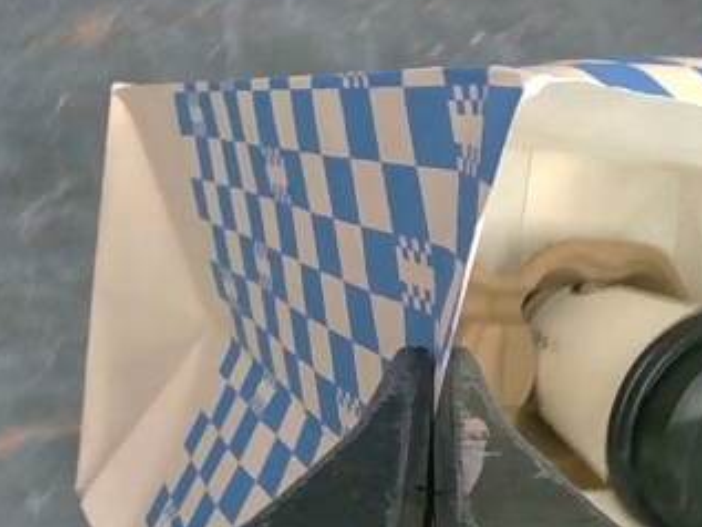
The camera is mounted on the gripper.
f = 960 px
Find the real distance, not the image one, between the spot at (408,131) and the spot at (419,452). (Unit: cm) 6.2 centimetres
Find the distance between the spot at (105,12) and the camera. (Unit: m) 0.432 metres
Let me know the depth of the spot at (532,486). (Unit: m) 0.091 metres
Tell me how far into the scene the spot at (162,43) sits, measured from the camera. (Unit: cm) 43.8 centimetres
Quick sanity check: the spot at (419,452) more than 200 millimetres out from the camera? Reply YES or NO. NO
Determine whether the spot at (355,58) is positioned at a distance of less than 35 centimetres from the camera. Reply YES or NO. NO
